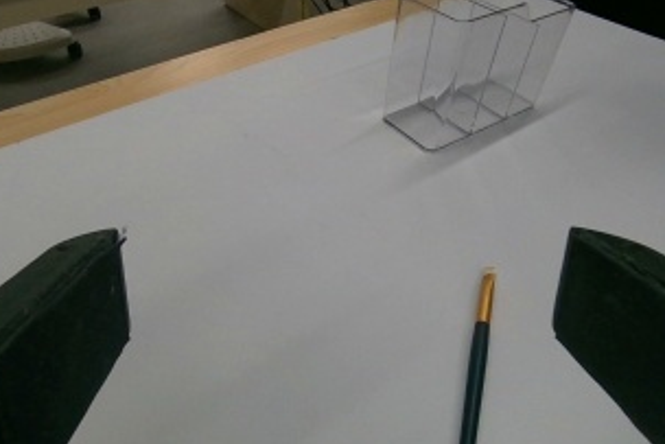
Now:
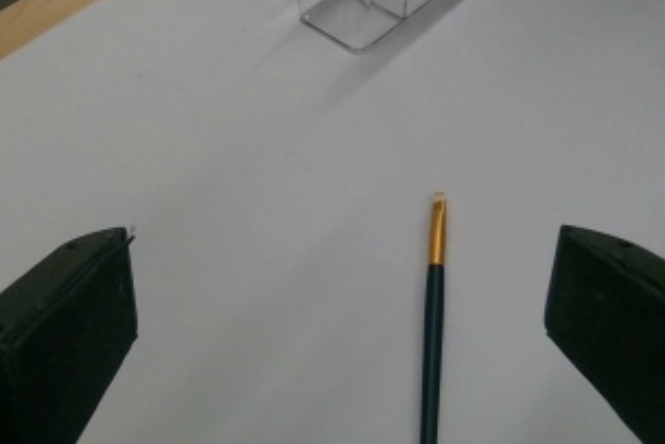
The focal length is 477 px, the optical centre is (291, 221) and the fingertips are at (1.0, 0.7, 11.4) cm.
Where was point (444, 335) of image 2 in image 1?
[486, 382]
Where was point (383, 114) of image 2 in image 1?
[446, 201]
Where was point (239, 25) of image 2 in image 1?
[331, 115]
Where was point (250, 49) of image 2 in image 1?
[338, 133]
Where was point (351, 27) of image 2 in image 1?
[426, 132]
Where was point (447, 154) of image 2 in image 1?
[498, 239]
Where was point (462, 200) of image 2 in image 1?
[511, 276]
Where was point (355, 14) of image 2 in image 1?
[431, 123]
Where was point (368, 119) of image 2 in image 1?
[432, 202]
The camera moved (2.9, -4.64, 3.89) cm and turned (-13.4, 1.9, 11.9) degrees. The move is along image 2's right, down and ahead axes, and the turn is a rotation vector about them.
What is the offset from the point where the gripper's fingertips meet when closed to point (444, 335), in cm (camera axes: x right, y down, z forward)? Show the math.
Same point in image 1: (486, 382)
Lens distortion: small
Corrected for the turn = (486, 382) rotated by (13.4, -1.9, -11.9) degrees = (477, 225)
Disparity in y = 225 − 335 = -110 px
Pixels from centre = 225 − 221 = 4 px
Depth = (focal length × move down − pixels from centre × move ahead) ÷ disparity = (477 × (-4.64) − 4 × 3.89) ÷ (-110) = (-2213.28 − 15.56) ÷ (-110) = -2228.84 ÷ (-110) = 20.3 cm
Right of the camera = (x − centre x) × depth ÷ focal length = (444 − 291) × 20.3 ÷ 477 = 6.5 cm
Down from the camera = (y − centre y) × depth ÷ focal length = (335 − 221) × 20.3 ÷ 477 = 4.9 cm
From the fingertips = (right, down, depth) − fingertips = (6.5, 4.9, 20.3) − (1.0, 0.7, 11.4) = (5.5, 4.2, 8.9) cm
Would the fingertips close on that exact spot? no
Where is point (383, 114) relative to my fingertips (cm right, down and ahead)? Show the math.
Same point in image 1: (446, 201)
Lens distortion: small
Corrected for the turn = (446, 201) rotated by (13.4, -1.9, -11.9) degrees = (416, 56)
Disparity in y = 56 − 114 = -58 px
Pixels from centre = 56 − 221 = -165 px
Depth = (focal length × move down − pixels from centre × move ahead) ÷ disparity = (477 × (-4.64) − (-165) × 3.89) ÷ (-58) = (-2213.28 − (-641.85)) ÷ (-58) = -1571.43 ÷ (-58) = 27.1 cm
Right of the camera = (x − centre x) × depth ÷ focal length = (383 − 291) × 27.1 ÷ 477 = 5.2 cm
Down from the camera = (y − centre y) × depth ÷ focal length = (114 − 221) × 27.1 ÷ 477 = -6.1 cm
From the fingertips = (right, down, depth) − fingertips = (5.2, -6.1, 27.1) − (1.0, 0.7, 11.4) = (4.2, -6.8, 15.7) cm
Would the fingertips close on that exact spot? no
